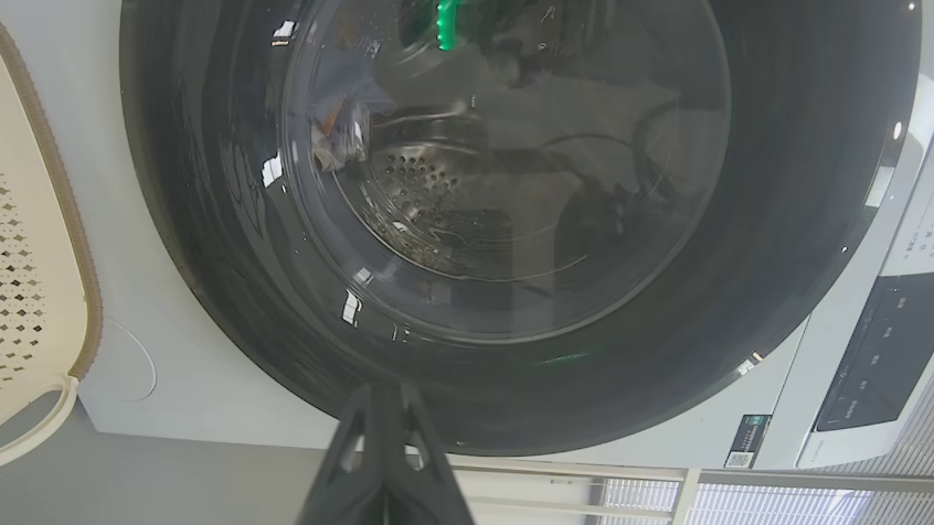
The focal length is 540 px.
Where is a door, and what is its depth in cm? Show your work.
Pixel: (212, 192)
Opposite edges: (142, 186), (869, 186)
Size in pixels = 869 - 142 = 727 px
Actual size: about 43.8 cm
Distance = focal length * actual size / size in pixels = 540 * 43.8 / 727 = 32.5 cm
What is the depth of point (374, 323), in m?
0.41
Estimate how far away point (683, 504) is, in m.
0.57
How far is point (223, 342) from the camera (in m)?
0.47
